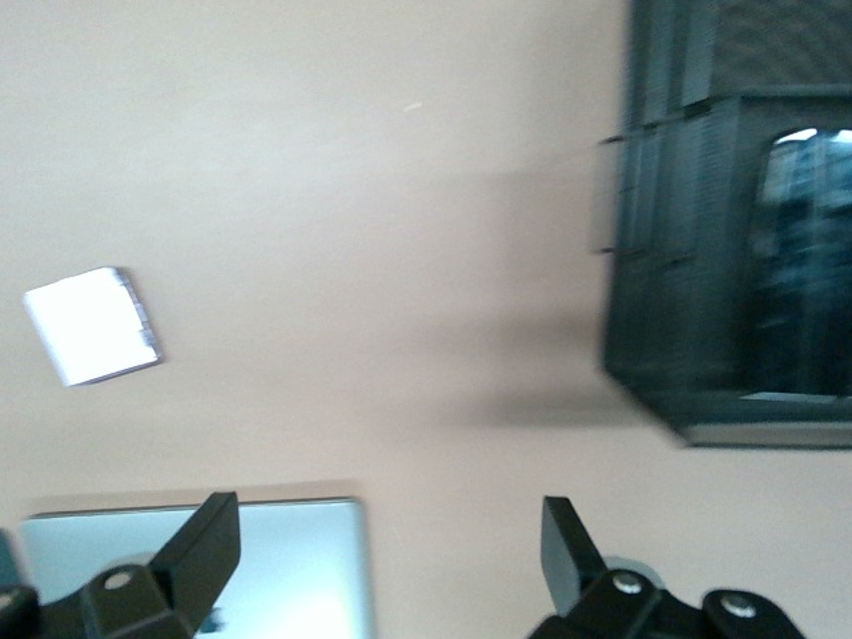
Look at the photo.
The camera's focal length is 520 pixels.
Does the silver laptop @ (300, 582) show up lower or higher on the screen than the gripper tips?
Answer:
Lower
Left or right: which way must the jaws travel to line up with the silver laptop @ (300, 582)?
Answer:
Left
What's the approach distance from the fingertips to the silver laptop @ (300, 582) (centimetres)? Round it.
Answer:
Around 29 centimetres
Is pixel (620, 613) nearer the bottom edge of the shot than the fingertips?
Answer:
Yes
